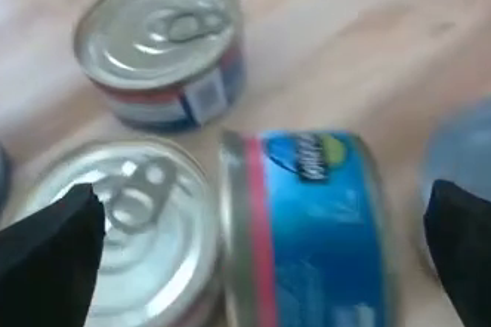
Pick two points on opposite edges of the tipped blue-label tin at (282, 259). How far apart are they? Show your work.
Real size ≈ 4.5 cm
Edge pixels: (224, 260), (387, 258)
Size in pixels = √((387 − 224)² + (260 − 258)²) = 163 px
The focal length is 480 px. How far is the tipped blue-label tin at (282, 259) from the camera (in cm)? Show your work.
Distance = focal length × real size / size in pixels = 480 × 4.5 / 163 = 13.3 cm
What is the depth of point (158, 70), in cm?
22.4
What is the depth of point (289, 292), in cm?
13.2
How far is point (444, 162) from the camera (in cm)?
18.4
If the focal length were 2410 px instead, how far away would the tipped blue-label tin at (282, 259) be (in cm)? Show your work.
Distance = focal length × real size / size in pixels = 2410 × 4.5 / 163 = 66.5 cm
